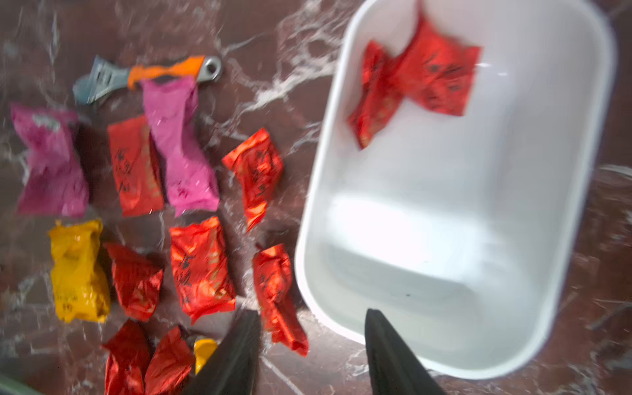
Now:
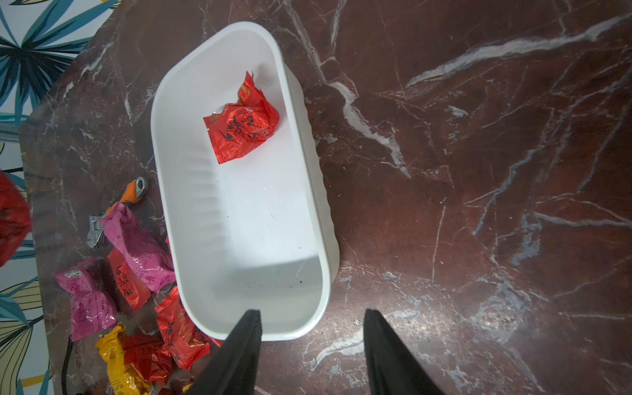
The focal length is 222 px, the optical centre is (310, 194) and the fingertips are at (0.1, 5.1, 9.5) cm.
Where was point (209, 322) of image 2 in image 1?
[314, 293]
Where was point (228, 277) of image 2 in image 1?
[318, 248]
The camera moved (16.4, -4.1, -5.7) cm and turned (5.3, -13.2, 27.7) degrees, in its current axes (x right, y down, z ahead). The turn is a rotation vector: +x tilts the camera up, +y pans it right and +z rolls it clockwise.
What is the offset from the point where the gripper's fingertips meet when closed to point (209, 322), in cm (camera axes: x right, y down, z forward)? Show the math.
In image 1: (314, 293)
Lens distortion: small
With the camera's turn undone = (314, 293) rotated by (-5.3, 13.2, -27.7) degrees = (422, 297)
Disparity in x = 422 - 209 = 213 px
Pixels from centre = 422 - 310 = 112 px
Depth = (focal length · move right - pixels from centre · move ahead) / disparity = (222 · 16.4 - 112 · (-5.7)) / 213 = (3640.8 - (-638.4)) / 213 = 4279.2 / 213 = 20.1 cm
Right of the camera ≈ -9.2 cm
Down from the camera ≈ 10.7 cm
Offset = (right, down, depth) - fingertips = (-9.2, 10.7, 20.1) - (0.1, 5.1, 9.5) = (-9.3, 5.6, 10.6) cm
Between the fingers? no
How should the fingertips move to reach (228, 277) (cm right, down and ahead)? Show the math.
In image 1: (318, 248)
Lens distortion: small
With the camera's turn undone = (318, 248) rotated by (-5.3, 13.2, -27.7) degrees = (401, 249)
Disparity in x = 401 - 228 = 173 px
Pixels from centre = 401 - 310 = 91 px
Depth = (focal length · move right - pixels from centre · move ahead) / disparity = (222 · 16.4 - 91 · (-5.7)) / 173 = (3640.8 - (-518.7)) / 173 = 4159.5 / 173 = 24.0 cm
Right of the camera ≈ -8.8 cm
Down from the camera ≈ 8.3 cm
Offset = (right, down, depth) - fingertips = (-8.8, 8.3, 24.0) - (0.1, 5.1, 9.5) = (-8.9, 3.2, 14.5) cm
Between the fingers? no
